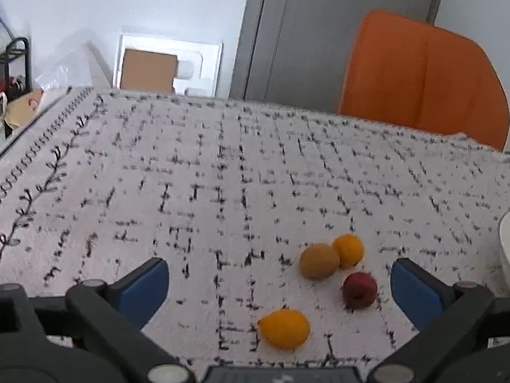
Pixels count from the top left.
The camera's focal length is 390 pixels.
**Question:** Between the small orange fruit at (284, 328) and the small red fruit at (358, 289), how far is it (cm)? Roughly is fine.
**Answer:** Approximately 6 centimetres.

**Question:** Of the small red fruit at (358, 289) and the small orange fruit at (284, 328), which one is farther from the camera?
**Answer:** The small red fruit.

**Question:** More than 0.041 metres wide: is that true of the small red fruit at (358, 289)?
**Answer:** Nope.

